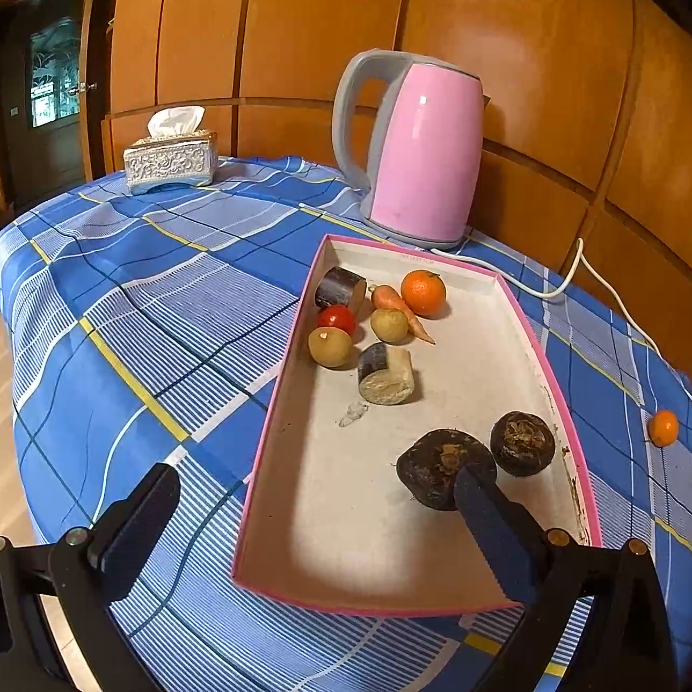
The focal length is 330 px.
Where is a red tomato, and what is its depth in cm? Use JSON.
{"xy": [336, 319], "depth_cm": 22.2}
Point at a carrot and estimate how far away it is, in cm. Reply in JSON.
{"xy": [385, 297], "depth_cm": 25.0}
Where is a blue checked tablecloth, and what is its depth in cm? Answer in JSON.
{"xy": [147, 295], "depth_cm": 26.1}
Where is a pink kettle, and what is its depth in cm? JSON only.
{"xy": [421, 150], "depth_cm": 29.5}
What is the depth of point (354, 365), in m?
0.222
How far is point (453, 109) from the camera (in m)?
0.256
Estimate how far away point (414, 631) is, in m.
0.112
